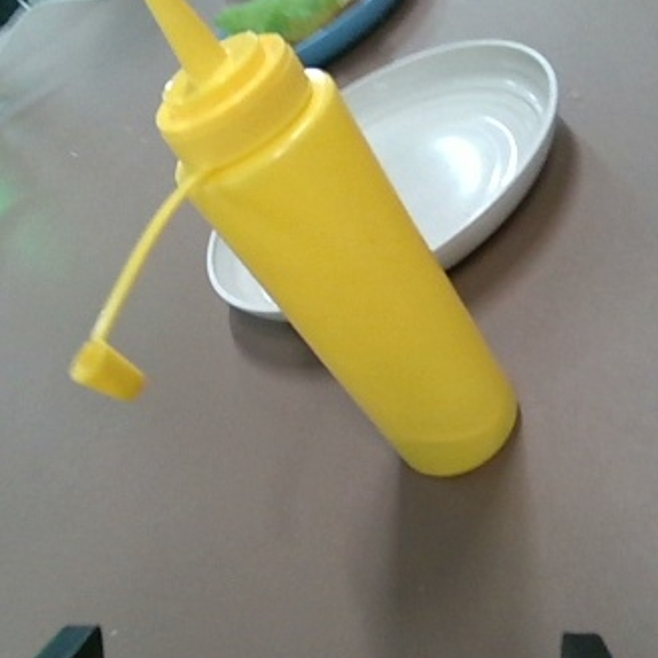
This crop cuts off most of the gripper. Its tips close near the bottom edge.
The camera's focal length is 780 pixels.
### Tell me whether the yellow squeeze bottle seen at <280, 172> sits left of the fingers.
Yes

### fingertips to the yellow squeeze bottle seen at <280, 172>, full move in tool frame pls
Left by 0.6 inches, up by 4.0 inches, forward by 1.2 inches

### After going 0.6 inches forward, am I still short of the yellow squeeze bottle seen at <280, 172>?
Yes

